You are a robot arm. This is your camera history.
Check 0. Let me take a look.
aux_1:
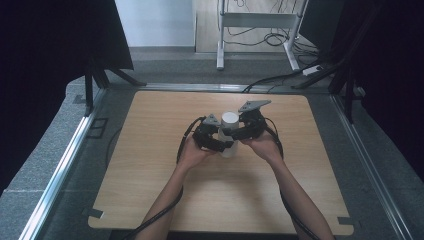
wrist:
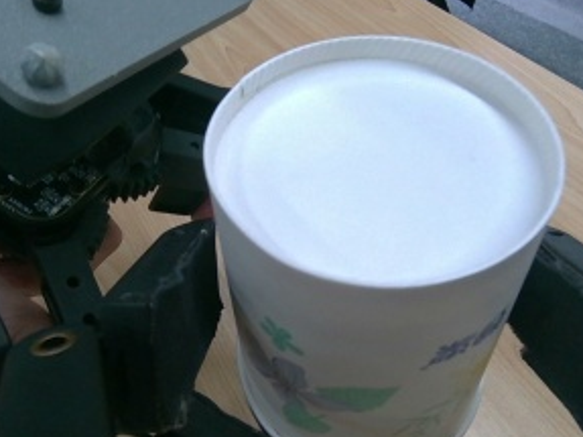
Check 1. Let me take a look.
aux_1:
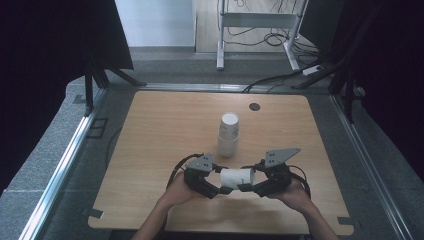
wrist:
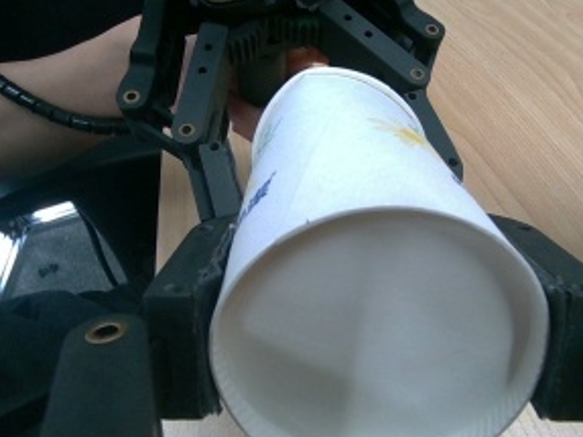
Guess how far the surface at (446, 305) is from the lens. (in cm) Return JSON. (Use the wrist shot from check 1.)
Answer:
{"result_cm": 7.1}
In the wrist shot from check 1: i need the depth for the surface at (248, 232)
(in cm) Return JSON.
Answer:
{"result_cm": 7.4}
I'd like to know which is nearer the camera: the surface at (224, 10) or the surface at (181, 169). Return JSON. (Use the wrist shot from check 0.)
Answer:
{"result": "surface at (224, 10)"}
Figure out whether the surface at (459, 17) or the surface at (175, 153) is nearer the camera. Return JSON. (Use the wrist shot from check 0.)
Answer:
{"result": "surface at (175, 153)"}
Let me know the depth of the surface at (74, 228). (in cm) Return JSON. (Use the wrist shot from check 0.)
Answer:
{"result_cm": 12.0}
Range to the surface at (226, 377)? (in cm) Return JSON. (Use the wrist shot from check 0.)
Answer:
{"result_cm": 23.2}
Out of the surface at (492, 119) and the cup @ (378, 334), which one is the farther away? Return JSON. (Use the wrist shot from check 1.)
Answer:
{"result": "surface at (492, 119)"}
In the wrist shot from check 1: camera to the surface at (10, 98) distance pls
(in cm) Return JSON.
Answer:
{"result_cm": 29.7}
